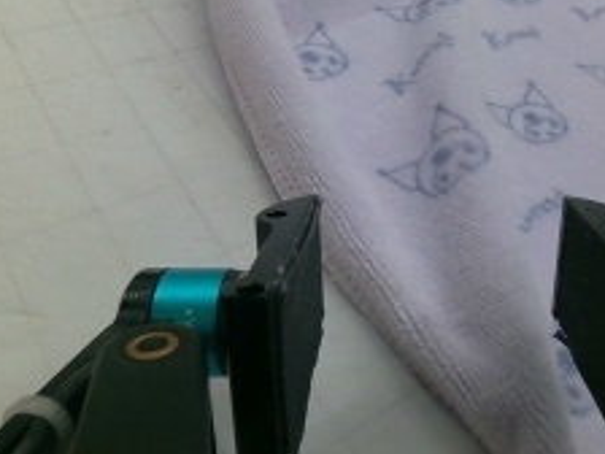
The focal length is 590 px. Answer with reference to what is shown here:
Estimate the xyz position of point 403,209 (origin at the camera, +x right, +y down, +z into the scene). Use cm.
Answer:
(2.4, -0.4, 13.4)

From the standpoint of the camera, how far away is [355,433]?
114 mm

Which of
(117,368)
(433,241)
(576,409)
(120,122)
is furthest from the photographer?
(120,122)

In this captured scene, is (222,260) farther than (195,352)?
Yes

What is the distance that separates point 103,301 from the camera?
0.13 metres

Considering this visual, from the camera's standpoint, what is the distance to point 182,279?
82mm

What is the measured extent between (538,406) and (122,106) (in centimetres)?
12.7

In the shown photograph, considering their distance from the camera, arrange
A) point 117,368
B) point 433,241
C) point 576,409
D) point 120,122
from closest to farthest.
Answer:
1. point 117,368
2. point 576,409
3. point 433,241
4. point 120,122

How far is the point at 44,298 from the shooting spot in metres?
0.13

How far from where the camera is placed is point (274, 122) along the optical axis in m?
0.15

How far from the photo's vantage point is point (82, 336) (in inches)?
4.80

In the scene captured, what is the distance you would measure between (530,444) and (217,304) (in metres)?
0.06

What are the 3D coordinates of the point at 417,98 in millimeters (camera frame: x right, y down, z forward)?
(34, -37, 167)

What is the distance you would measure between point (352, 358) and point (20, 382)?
62 millimetres

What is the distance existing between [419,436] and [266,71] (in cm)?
10.3

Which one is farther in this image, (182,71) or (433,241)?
(182,71)

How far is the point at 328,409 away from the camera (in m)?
0.12

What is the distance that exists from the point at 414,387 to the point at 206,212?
2.48 inches

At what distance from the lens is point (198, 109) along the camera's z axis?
0.17 metres

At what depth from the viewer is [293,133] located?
0.15 m

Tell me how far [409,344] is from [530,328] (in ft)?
0.09

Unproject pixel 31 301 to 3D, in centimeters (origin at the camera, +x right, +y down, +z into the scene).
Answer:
(-5.3, 1.5, 12.5)

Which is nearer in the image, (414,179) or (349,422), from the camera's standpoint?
(349,422)
